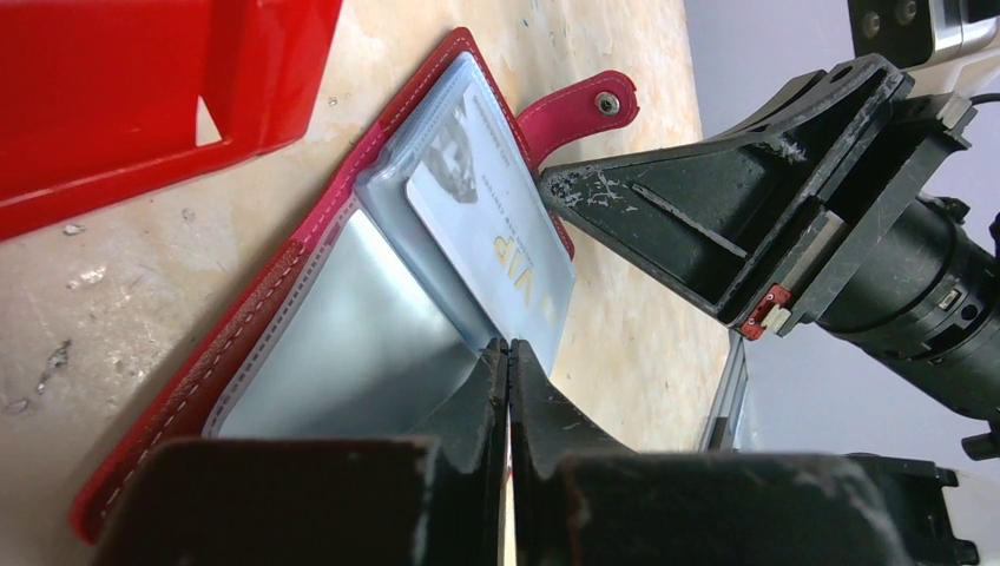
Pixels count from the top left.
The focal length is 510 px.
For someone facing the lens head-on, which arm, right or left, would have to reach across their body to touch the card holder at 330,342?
Left.
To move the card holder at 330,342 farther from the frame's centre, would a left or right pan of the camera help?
Right.
